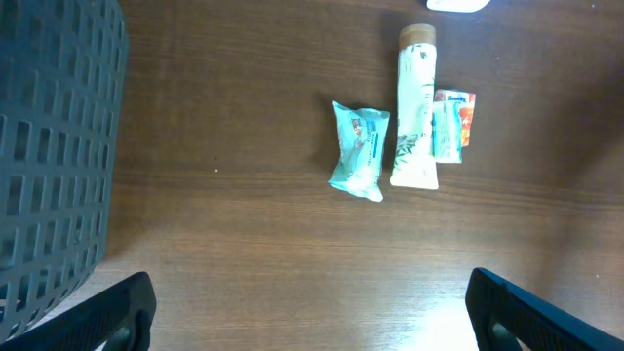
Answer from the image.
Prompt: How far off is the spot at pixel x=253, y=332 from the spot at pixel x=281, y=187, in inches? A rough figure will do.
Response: 8 inches.

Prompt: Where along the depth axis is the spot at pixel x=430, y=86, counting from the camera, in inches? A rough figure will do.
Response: 16 inches.

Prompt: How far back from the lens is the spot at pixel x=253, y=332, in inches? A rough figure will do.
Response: 16 inches.

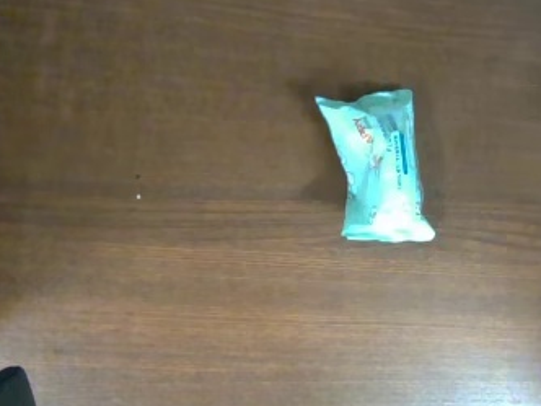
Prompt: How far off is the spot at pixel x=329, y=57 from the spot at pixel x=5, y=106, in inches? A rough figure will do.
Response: 10 inches.

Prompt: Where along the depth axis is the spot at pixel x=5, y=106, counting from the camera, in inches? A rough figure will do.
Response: 16 inches.

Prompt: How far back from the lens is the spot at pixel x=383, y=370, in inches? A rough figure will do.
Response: 17 inches.

